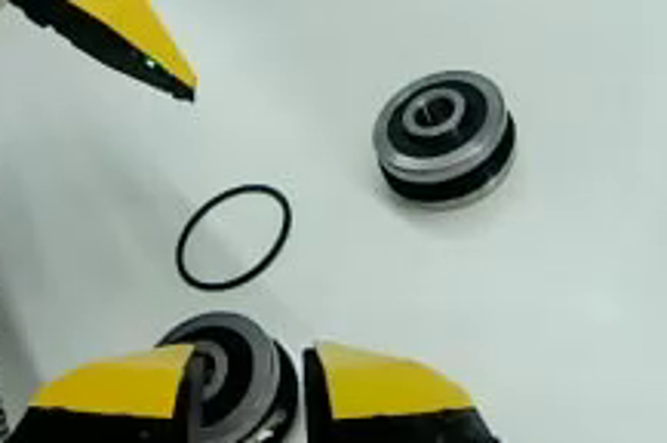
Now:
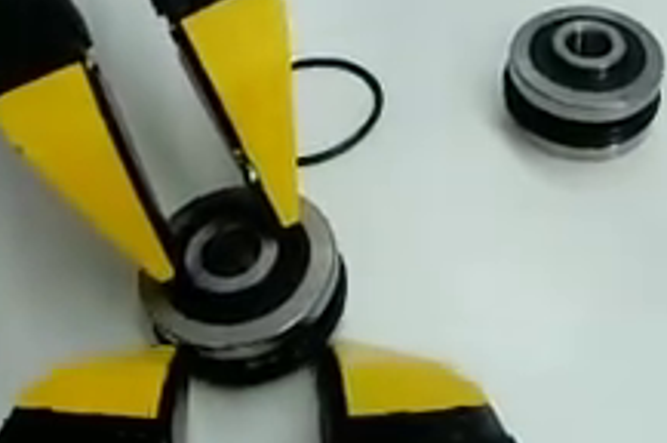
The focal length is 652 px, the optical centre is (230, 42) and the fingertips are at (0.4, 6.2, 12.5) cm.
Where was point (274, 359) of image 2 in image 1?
out of view
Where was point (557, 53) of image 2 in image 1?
[410, 131]
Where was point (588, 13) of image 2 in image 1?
[429, 83]
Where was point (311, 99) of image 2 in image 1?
[232, 227]
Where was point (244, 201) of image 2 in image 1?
[199, 327]
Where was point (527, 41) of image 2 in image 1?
[384, 129]
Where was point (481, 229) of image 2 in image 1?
[390, 292]
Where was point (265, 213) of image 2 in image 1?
[216, 331]
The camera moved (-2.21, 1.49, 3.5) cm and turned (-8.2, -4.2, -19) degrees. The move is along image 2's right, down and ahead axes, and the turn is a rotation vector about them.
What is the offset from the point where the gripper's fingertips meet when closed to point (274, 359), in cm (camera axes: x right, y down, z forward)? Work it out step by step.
Match in image 1: out of view, so can't triangulate
Estimated depth ≈ 11.6 cm
Right of the camera ≈ 0.9 cm
Down from the camera ≈ 6.2 cm
Offset = (right, down, depth) - fingertips = (0.9, 6.2, 11.6) - (0.4, 6.2, 12.5) = (0.5, 0.0, -0.9) cm
Between the fingers? yes
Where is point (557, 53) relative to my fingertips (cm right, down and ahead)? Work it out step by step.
Match in image 1: (410, 131)
Lens distortion: too large to triangulate
Estimated depth ≈ 14.8 cm
Right of the camera ≈ 8.2 cm
Down from the camera ≈ 0.3 cm
Offset = (right, down, depth) - fingertips = (8.2, 0.3, 14.8) - (0.4, 6.2, 12.5) = (7.8, -5.9, 2.3) cm
Between the fingers? no
